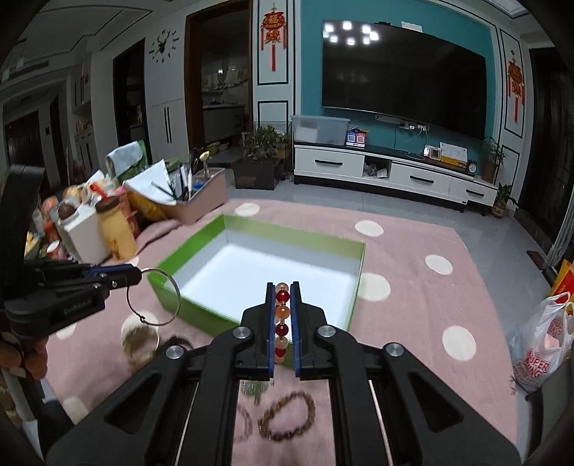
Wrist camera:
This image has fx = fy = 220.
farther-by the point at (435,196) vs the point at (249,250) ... 1.16 m
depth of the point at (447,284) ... 0.34 m
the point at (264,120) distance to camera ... 2.01 m
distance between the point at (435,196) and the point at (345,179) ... 0.84 m
